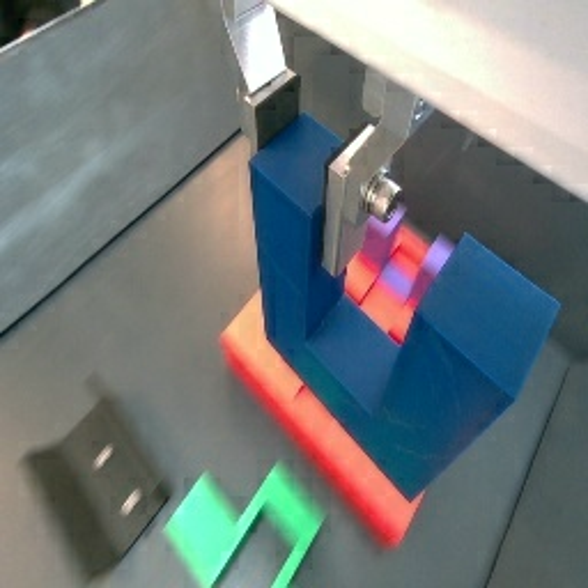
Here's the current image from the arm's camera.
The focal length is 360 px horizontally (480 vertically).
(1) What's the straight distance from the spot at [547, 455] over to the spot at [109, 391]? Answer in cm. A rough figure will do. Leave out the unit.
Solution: 49
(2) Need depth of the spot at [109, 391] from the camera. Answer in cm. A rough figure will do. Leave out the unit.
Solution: 42
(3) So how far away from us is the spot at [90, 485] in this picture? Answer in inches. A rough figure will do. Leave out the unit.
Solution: 15
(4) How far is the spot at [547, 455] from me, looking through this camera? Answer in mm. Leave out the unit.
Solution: 381
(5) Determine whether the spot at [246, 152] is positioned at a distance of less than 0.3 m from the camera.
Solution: no
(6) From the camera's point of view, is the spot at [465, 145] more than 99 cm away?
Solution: no
